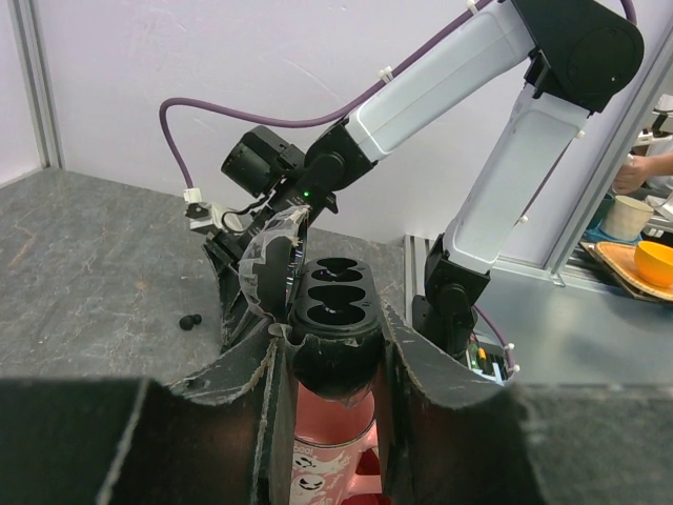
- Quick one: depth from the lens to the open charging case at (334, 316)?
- 11.2 cm
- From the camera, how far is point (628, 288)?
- 77.7 cm
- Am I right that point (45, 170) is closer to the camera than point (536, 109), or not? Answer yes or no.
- no
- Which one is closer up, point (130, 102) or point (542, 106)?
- point (542, 106)
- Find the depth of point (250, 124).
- 74.3 cm
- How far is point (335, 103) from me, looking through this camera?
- 71.2 cm
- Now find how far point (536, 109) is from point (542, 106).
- 0.5 cm
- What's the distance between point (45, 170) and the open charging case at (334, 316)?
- 88.1 cm
